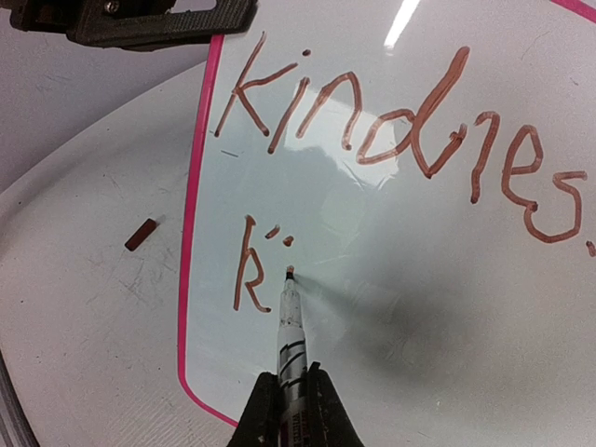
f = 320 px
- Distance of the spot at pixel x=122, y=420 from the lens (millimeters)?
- Estimated at 210 millimeters.
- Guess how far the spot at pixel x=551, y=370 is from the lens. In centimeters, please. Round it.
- I'd estimate 10 centimeters.
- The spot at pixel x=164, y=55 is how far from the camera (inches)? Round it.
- That's 22 inches.
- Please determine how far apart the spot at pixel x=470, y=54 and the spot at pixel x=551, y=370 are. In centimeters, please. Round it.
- Around 14 centimeters, point to point.
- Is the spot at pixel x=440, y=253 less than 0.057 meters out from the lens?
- No.
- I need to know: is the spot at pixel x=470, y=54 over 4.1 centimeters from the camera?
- Yes.
